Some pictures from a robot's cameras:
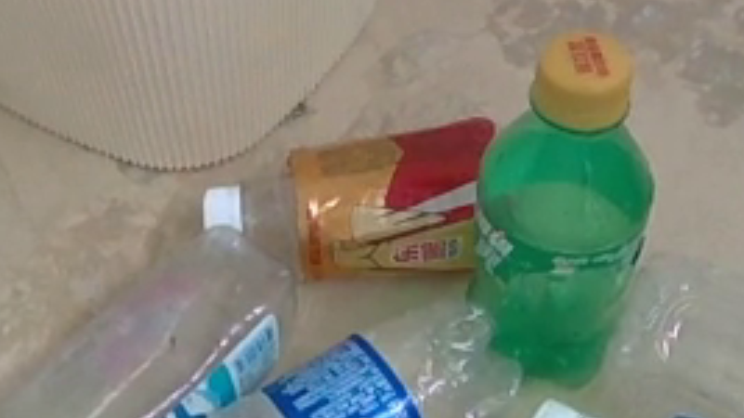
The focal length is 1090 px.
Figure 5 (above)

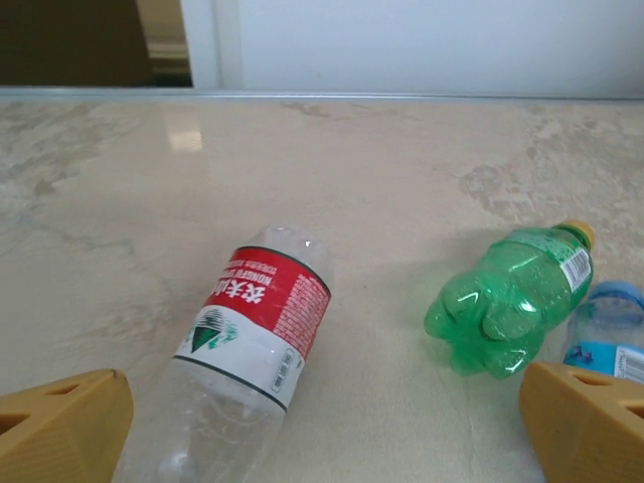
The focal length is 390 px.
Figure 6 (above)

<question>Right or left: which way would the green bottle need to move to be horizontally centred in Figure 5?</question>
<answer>left</answer>
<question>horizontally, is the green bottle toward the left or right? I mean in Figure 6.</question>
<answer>right</answer>
